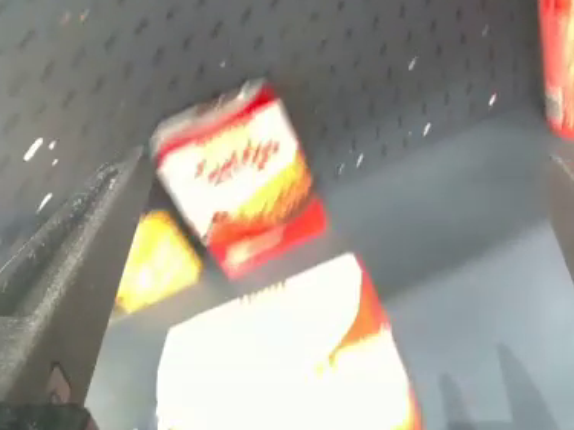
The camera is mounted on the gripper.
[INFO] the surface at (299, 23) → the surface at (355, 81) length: 7.6 centimetres
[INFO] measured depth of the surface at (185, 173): 38.8 centimetres
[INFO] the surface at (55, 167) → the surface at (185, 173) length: 11.2 centimetres
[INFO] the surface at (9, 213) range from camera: 42.2 centimetres
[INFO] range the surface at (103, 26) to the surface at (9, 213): 17.8 centimetres
